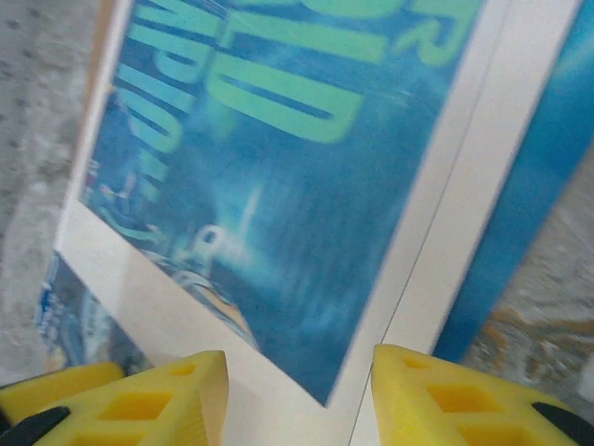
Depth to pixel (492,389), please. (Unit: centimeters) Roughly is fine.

Approximately 7 centimeters.

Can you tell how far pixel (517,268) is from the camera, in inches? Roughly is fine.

4 inches.

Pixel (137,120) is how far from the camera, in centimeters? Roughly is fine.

It's about 25 centimeters away.

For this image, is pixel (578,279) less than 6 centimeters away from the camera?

No

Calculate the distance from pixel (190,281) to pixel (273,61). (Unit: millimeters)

Just about 118 millimeters.

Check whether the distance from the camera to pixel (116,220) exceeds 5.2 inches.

Yes

